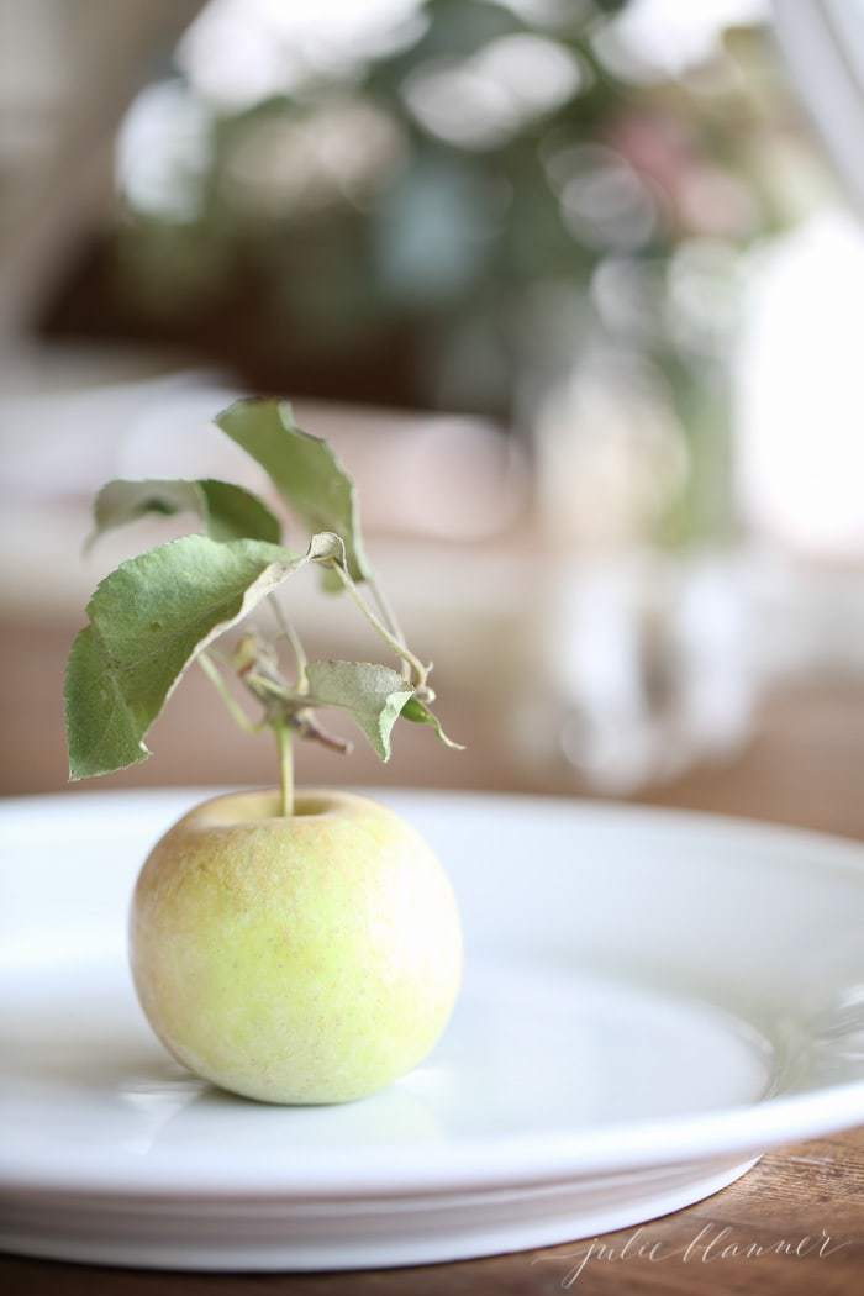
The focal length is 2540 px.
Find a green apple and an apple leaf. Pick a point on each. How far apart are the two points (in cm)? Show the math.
Green apple: at (294, 944), depth ≈ 51.4 cm
Apple leaf: at (159, 636), depth ≈ 48.7 cm
Gap across the image ≈ 6.7 cm
Depth gap = 51.4 - 48.7 = 2.7 cm
Total distance = sqrt(gap across the image^2 + depth gap^2) = sqrt(6.7^2 + 2.7^2) = 7.2 cm
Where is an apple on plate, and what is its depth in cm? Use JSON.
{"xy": [279, 865], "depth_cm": 51.8}
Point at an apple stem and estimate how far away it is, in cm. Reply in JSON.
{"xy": [285, 765], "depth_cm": 54.9}
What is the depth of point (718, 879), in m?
0.668
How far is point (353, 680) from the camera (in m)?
0.495
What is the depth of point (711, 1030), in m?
0.596
